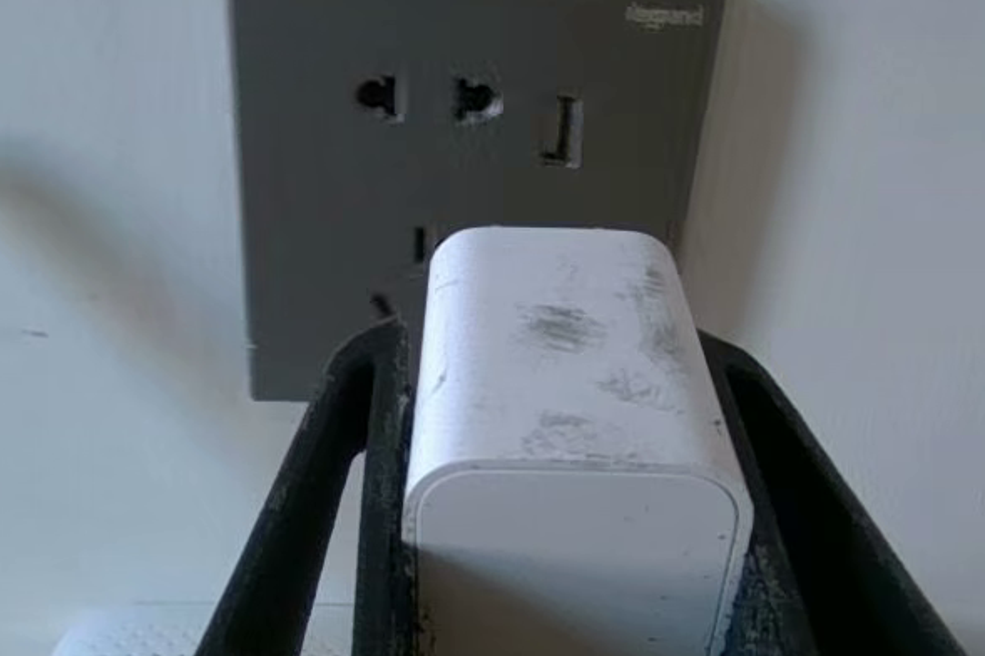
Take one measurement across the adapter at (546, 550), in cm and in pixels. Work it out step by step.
Actual span ≈ 2.9 cm
Endpoints: (412, 546), (743, 558)
Span in the image = √((743 − 412)² + (558 − 546)²) = 331 px
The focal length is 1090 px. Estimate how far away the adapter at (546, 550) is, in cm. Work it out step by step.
Distance from the camera = focal length × actual span ÷ span in the image = 1090 × 2.9 ÷ 331 = 9.5 cm
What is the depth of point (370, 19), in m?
0.19
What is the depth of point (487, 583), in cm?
9.6
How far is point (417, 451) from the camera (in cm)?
9.7
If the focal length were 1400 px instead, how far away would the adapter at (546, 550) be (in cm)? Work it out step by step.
Distance from the camera = focal length × actual span ÷ span in the image = 1400 × 2.9 ÷ 331 = 12.3 cm
